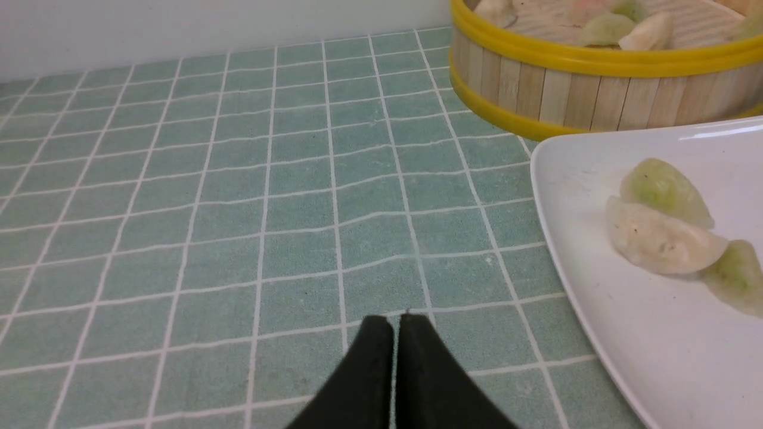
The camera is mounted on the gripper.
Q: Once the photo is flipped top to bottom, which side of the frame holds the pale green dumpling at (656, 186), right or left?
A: right
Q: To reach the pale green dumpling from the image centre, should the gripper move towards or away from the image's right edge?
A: towards
